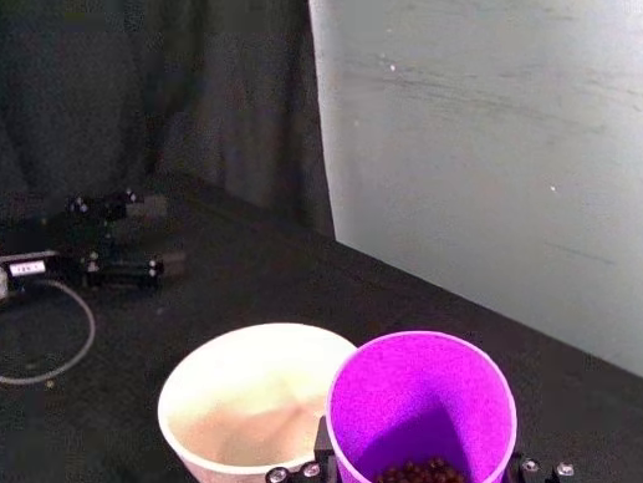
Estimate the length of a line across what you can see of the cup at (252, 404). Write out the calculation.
Real span: about 12.9 cm
Opposite edges: (192, 473), (318, 329)
Span in pixels = sqrt((318 - 192)^2 + (473 - 329)^2) = 191 px
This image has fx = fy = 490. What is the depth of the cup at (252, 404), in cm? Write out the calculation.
Distance from the camera = focal length * real span / span in pixels = 490 * 12.9 / 191 = 33.1 cm
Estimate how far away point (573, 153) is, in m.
0.701
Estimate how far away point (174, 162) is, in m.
0.913
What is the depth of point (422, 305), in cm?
52.4
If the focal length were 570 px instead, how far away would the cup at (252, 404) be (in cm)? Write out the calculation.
Distance from the camera = focal length * real span / span in pixels = 570 * 12.9 / 191 = 38.5 cm
